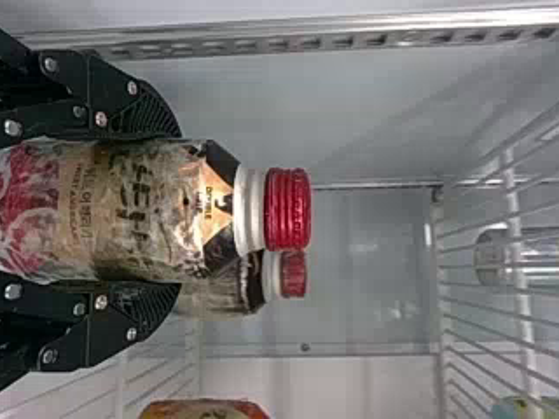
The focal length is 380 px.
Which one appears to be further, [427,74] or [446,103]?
[446,103]

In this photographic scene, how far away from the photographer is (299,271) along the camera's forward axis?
0.291m

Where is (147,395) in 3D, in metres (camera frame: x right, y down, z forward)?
(-0.118, 0.167, 0.347)

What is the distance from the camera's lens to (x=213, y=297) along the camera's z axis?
282mm

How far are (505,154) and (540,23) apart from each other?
0.134 metres

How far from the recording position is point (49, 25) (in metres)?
0.158

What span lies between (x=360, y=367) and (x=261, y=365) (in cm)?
11.1

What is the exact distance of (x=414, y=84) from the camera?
20.0cm

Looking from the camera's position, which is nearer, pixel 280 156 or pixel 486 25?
pixel 486 25

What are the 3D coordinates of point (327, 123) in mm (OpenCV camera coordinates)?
(33, -59, 256)

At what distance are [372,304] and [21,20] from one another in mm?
399

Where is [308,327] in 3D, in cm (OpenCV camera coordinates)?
(3.4, 13.8, 44.3)

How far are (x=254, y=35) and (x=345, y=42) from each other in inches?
1.55

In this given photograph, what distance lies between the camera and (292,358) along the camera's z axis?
42.4 centimetres

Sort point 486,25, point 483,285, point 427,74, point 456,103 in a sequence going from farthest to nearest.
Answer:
point 483,285 → point 456,103 → point 427,74 → point 486,25

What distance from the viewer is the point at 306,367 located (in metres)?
0.421

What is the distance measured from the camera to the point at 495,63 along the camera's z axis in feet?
0.582

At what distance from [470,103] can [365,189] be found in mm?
232

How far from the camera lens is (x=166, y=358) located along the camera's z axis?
0.410m

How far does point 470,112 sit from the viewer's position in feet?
0.768

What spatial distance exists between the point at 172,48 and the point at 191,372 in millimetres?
361

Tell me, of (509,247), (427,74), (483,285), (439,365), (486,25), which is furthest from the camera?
(439,365)

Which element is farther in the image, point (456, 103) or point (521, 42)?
point (456, 103)
